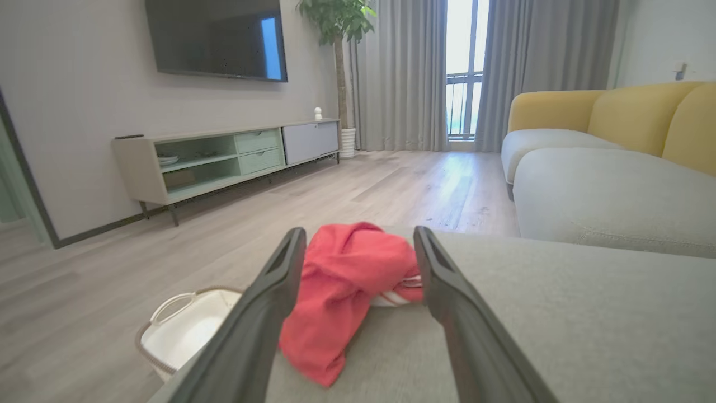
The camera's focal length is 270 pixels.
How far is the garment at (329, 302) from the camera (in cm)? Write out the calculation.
Actual size ≈ 16.0 cm
Opposite edges: (281, 348), (399, 236)
Size in pixels = √((399 − 281)² + (348 − 236)²) = 163 px
Distance from the camera = focal length × actual size / size in pixels = 270 × 16.0 / 163 = 26.5 cm
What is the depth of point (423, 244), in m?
0.09
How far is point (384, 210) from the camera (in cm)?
167.9
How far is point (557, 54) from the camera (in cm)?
285.3
